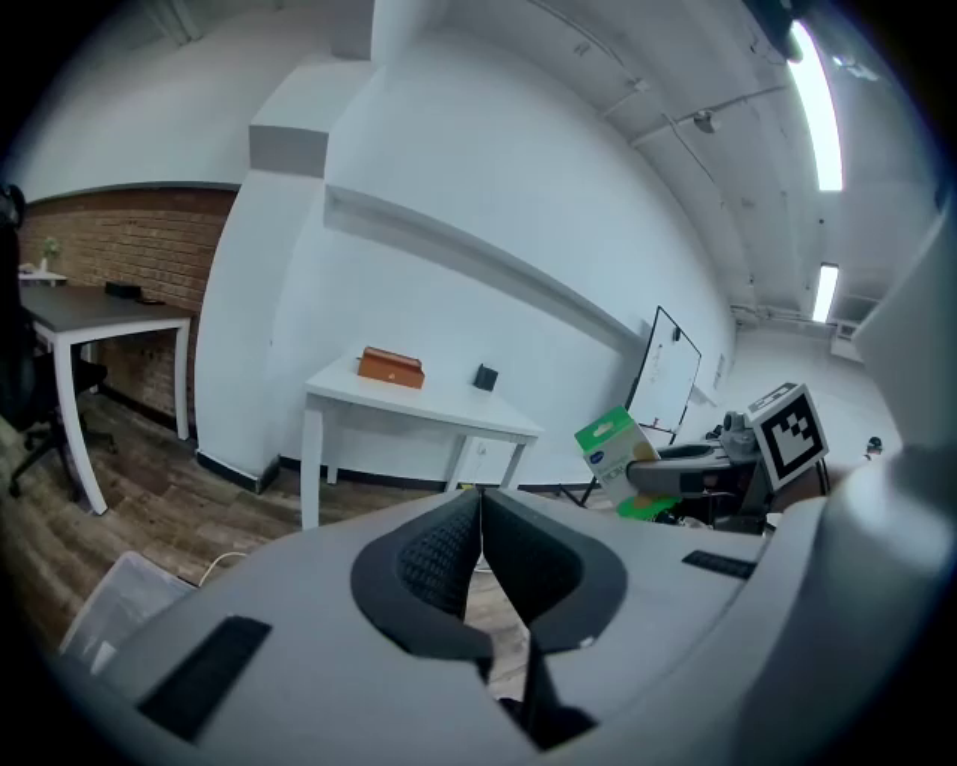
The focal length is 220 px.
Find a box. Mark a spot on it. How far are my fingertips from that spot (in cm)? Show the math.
Where the fingertips would meet: pixel (496, 486), depth ≈ 11.0 cm
Box: pixel (383, 365), depth ≈ 99.7 cm
Forward = object depth − fingertip depth = 99.7 − 11.0 = 88.7 cm
Right of the fingertips ≈ -45.8 cm
Down from the fingertips ≈ -13.1 cm
Straight-line distance = √(forward² + right² + down²) = √(88.7² + (-45.8)² + (-13.1)²) = 100.7 cm
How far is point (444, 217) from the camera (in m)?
1.200
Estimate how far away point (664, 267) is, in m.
2.093
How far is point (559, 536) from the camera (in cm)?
6.5
